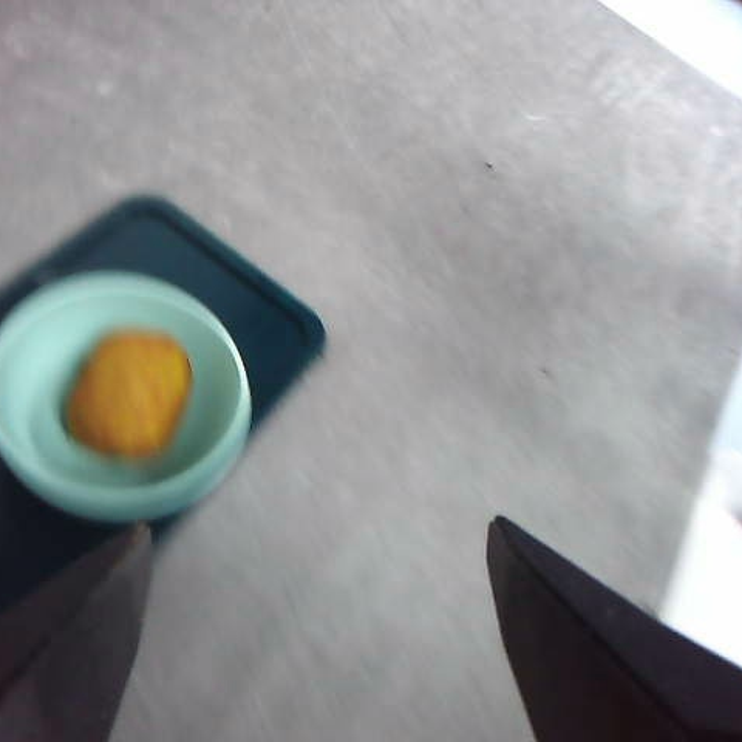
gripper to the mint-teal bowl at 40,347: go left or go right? left
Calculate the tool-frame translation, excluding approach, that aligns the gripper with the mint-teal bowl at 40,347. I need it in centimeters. left 15cm, down 4cm
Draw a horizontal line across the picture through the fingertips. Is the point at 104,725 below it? yes
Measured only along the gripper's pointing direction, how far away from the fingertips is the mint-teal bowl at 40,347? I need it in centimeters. 24cm
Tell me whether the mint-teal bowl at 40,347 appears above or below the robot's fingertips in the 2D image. above
